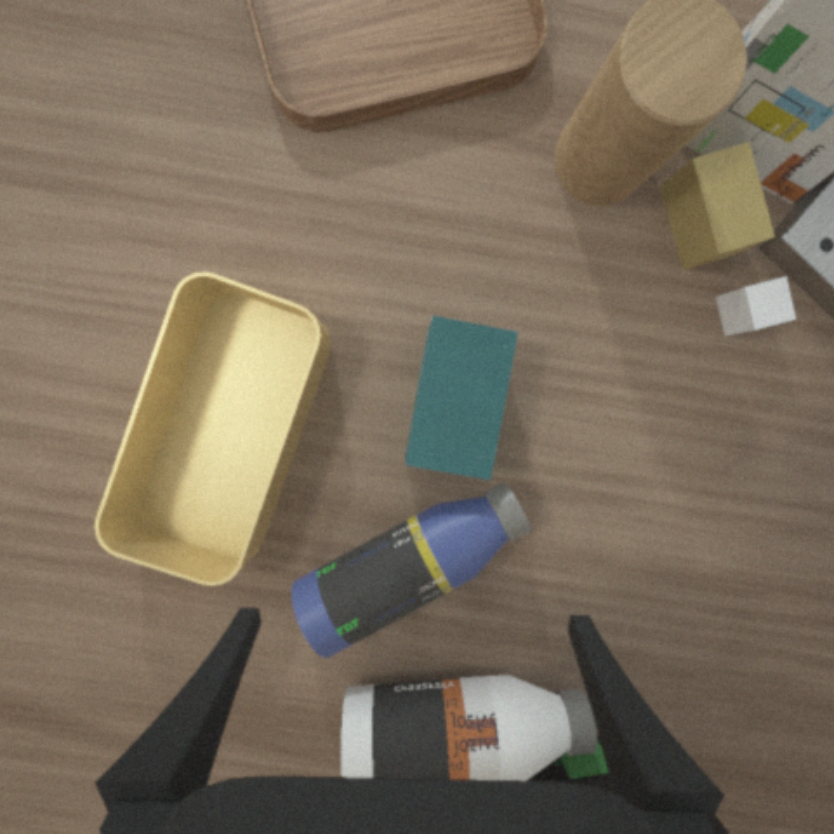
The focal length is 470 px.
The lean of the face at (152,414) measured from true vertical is 0°.
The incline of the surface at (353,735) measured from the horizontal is 38°.
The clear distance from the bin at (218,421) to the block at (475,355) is 2 inches.
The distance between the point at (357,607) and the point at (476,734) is 3 inches.
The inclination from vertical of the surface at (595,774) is 0°.
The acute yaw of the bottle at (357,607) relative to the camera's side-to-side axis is 28°.
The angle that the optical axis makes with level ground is 87°.
